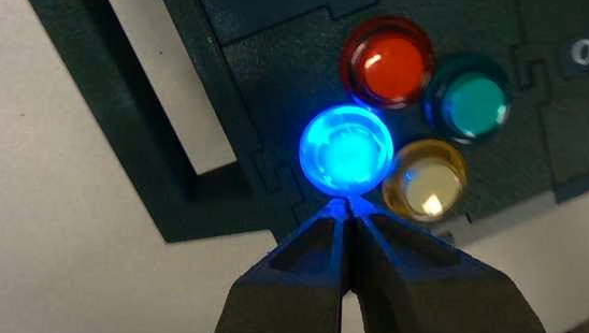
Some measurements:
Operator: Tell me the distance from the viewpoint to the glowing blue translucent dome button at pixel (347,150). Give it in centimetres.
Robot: ~15.7 cm.
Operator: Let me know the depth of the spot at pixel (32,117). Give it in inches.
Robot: ~9.3 in.
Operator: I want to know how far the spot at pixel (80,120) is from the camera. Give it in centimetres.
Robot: ~23.9 cm.
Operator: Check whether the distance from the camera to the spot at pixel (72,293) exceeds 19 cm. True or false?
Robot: True.
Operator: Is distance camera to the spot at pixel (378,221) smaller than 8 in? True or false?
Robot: True.
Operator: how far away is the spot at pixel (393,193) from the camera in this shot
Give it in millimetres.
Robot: ~169 mm.
